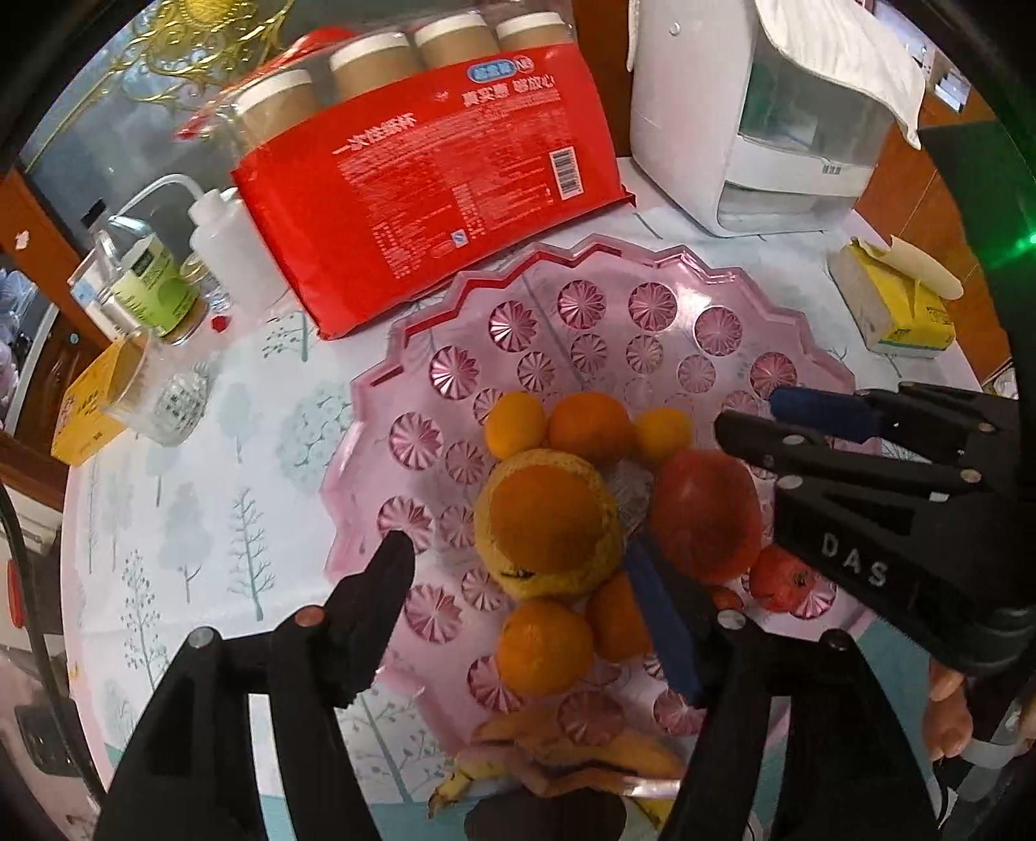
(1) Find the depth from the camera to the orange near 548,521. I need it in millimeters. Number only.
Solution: 154
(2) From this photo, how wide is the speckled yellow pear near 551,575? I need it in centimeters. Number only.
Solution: 6.2
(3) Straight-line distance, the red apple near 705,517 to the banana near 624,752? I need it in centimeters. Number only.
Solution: 10.4
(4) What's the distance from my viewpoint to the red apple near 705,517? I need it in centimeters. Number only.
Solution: 15.0
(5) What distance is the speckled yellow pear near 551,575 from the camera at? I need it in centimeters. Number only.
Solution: 15.0
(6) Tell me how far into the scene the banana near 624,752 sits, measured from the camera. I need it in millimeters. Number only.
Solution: 118
